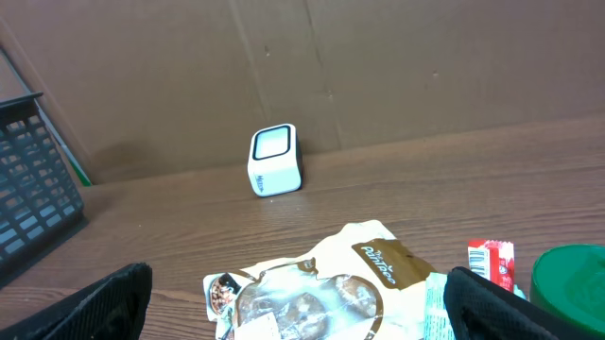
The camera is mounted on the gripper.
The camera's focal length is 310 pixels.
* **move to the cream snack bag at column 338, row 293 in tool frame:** 3.6 cm right / 15.6 cm down / 14.3 cm forward
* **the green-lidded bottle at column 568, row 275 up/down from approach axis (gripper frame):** 5.8 cm down
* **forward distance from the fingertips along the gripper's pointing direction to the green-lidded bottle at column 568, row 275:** 6.4 cm
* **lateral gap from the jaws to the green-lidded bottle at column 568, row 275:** 15.5 cm right
